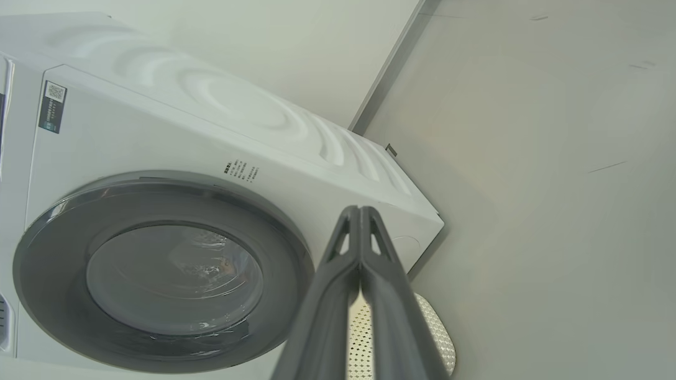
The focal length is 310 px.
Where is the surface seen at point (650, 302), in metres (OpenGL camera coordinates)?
(0.365, -0.132, -0.327)

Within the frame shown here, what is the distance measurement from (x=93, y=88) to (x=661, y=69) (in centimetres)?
75.3

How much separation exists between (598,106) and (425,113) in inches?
17.36

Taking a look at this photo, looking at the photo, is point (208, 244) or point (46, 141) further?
point (208, 244)

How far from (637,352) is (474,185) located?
35.8 cm

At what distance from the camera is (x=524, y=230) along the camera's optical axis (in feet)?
1.61

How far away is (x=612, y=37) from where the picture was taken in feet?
1.51

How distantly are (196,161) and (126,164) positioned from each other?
8.9cm

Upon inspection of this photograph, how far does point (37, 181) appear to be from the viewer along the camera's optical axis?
1.281 ft

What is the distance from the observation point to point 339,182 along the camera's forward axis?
515 millimetres

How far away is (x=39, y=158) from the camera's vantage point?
38.0 cm

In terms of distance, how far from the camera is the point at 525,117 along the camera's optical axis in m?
0.56

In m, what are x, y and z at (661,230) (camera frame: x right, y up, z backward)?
(0.391, -0.049, -0.339)

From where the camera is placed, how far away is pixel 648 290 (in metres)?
0.33

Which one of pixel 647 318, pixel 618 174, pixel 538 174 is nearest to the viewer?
pixel 647 318

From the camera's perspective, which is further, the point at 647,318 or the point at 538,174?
the point at 538,174

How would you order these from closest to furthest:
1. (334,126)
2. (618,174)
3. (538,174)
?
(618,174) → (538,174) → (334,126)

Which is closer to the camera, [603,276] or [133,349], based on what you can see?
[603,276]

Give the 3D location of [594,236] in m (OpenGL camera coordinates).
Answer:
(0.354, -0.065, -0.399)

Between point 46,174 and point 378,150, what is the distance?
2.174ft

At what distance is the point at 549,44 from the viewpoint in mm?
564

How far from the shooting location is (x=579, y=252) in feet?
1.34

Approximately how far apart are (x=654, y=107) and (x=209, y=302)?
2.456ft
